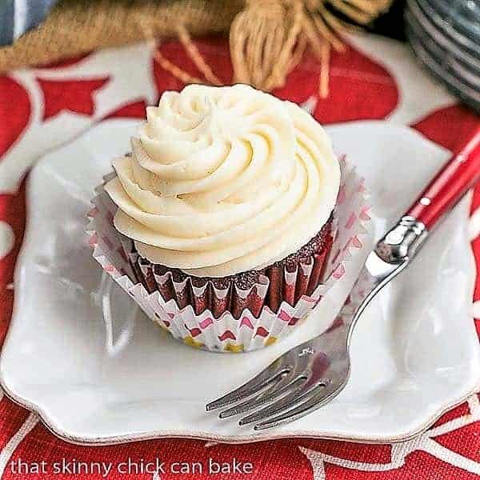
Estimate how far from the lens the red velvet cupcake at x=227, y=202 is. Around 13.5 inches.
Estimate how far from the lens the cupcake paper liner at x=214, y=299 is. Around 13.9 inches.
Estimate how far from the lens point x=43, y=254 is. Around 15.0 inches.
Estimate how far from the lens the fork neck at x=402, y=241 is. Around 14.7 inches.
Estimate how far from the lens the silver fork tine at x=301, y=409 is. Around 13.3 inches.
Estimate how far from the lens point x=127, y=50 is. Around 18.2 inches.
